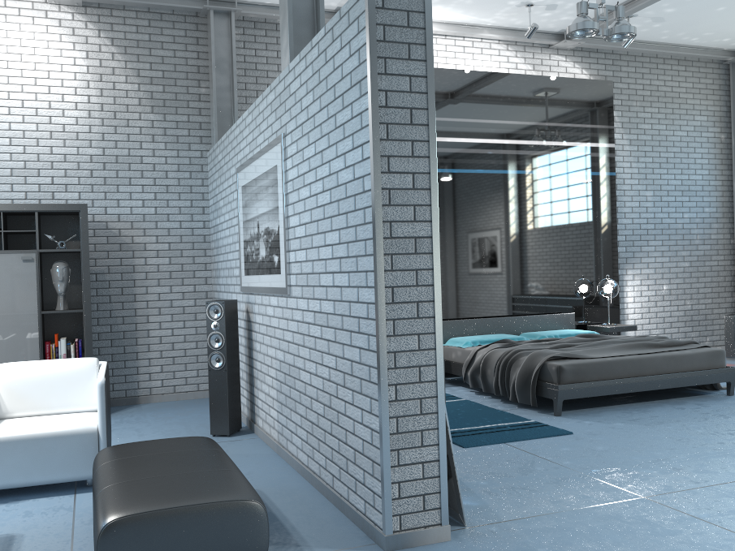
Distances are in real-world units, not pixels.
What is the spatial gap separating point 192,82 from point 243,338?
9.60ft

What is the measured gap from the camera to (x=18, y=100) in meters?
6.70

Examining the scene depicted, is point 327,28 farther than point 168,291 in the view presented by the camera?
No

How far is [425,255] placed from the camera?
3230mm

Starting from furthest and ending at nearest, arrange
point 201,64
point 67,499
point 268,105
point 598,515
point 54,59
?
point 201,64 > point 54,59 > point 268,105 > point 67,499 > point 598,515

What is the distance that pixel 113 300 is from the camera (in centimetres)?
699

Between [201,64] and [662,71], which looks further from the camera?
[662,71]

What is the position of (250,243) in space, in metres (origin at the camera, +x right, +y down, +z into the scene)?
(-0.89, -0.25, 5.47)

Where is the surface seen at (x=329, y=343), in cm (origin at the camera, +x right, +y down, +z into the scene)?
(-20, 36, 381)

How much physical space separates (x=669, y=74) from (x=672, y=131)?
29.2 inches

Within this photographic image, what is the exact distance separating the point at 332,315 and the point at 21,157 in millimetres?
4463

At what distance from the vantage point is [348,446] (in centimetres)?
358

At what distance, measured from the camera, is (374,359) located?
3.21 m

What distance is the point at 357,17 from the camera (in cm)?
327

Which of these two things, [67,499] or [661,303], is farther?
[661,303]

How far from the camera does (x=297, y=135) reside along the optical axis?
13.9 feet

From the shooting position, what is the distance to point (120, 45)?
7032mm

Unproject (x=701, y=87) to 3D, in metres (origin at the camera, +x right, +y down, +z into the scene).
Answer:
(4.45, -2.51, 9.72)

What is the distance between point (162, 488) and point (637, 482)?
2.61m

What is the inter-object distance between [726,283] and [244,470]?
7.83 m

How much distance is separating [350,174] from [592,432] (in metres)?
3.01

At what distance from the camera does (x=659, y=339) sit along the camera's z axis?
700cm

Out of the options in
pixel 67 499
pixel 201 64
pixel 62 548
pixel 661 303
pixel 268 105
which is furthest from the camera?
pixel 661 303
